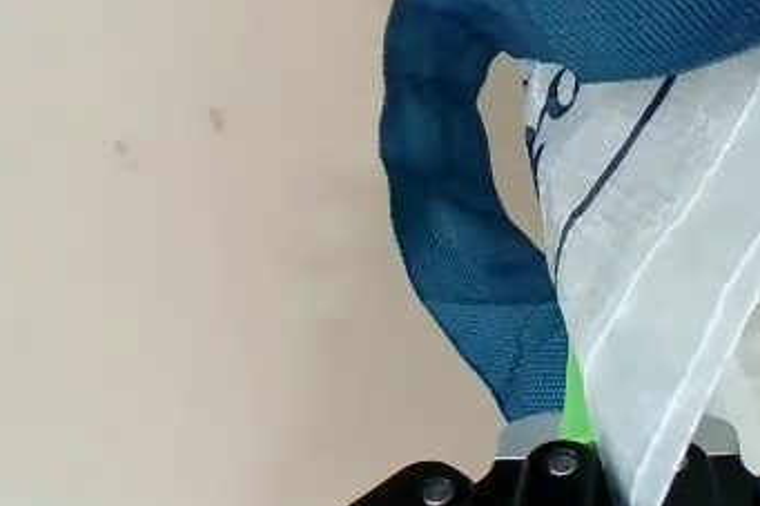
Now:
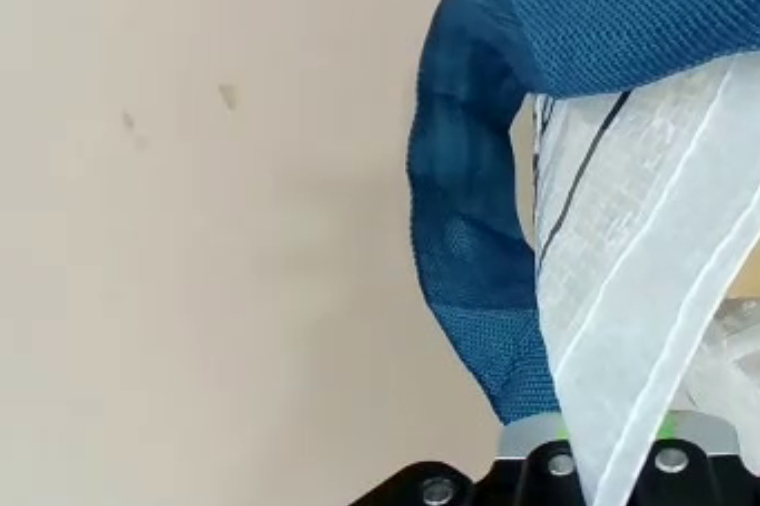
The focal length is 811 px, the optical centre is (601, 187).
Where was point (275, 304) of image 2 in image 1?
[275, 318]
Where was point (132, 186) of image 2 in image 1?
[132, 205]
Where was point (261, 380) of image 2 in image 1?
[264, 393]
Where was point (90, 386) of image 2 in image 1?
[96, 403]
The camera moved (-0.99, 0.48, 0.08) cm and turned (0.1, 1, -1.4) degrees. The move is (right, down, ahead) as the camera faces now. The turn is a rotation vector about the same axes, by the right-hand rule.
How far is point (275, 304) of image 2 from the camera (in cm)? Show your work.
In image 1: (275, 318)
Lens distortion: too large to triangulate
Depth by eye ≈ 37.8 cm
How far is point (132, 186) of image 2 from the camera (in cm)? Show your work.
In image 1: (132, 205)
Lens distortion: too large to triangulate
Depth by eye ≈ 37.1 cm
